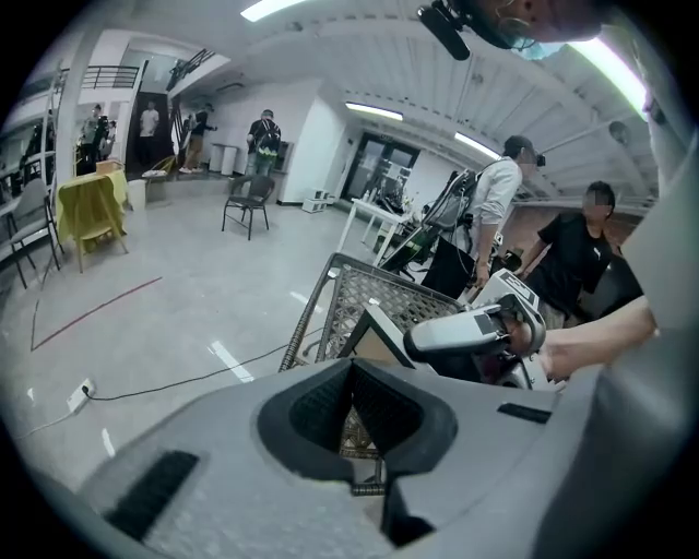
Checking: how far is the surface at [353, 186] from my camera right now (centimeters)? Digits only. 491
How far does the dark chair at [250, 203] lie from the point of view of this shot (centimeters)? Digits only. 159
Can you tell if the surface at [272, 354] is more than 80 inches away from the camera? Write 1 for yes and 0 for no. 0
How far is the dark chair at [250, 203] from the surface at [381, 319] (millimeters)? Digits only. 2038
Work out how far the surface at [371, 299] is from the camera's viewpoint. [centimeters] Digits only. 48
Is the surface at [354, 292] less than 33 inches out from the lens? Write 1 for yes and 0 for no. 1
